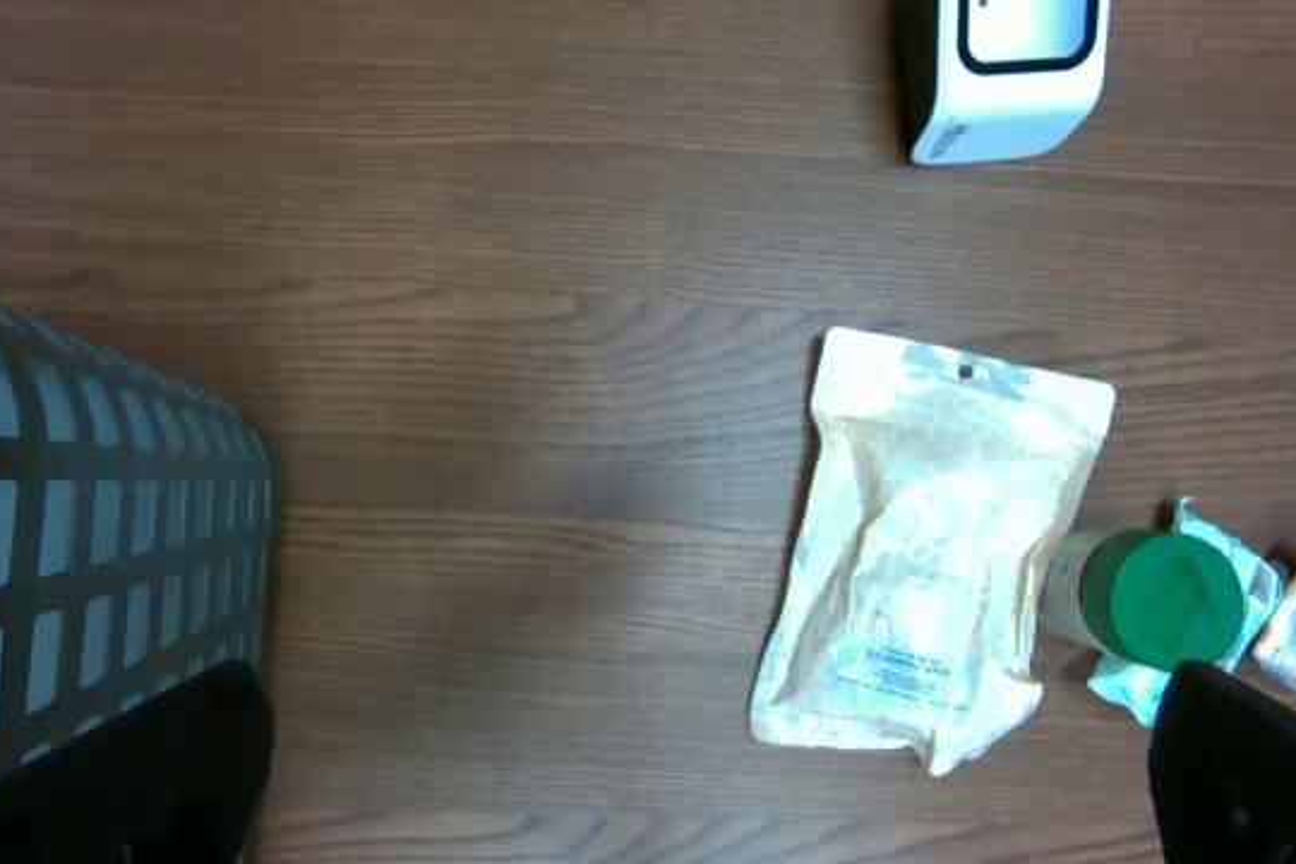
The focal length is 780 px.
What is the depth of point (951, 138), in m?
0.419
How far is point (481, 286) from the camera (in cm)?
43.0
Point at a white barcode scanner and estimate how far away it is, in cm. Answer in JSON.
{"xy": [1002, 73], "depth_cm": 38.8}
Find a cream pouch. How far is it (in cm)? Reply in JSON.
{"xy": [930, 565], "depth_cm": 41.2}
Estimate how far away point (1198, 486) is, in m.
0.453
